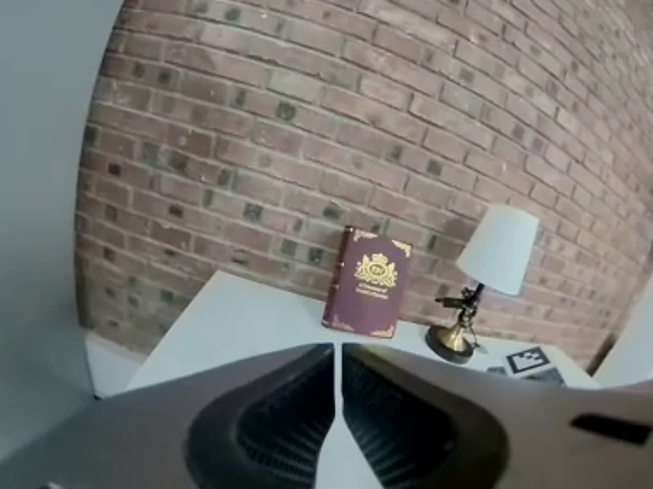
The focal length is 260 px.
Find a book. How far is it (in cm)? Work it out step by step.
Pixel: (370, 273)
Edge pixels: (357, 332), (380, 236)
Apparent span = √((380 - 357)² + (332 - 236)²) = 99 px
Actual span ≈ 21.3 cm
Distance from the camera = focal length · actual span / apparent span = 260 · 21.3 / 99 = 55.9 cm
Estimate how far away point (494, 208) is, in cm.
52.6
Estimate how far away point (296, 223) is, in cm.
59.4
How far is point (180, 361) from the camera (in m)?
0.325
